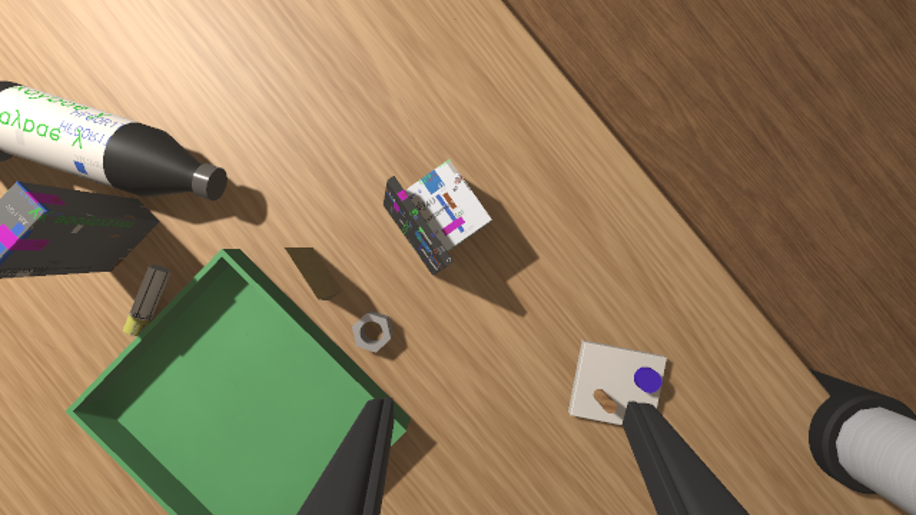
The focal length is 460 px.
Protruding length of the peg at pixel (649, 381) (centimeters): 1 centimetre
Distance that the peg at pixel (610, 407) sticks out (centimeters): 3 centimetres
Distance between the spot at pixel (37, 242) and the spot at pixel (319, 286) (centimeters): 20 centimetres
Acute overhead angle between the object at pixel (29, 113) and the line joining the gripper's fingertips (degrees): 17°
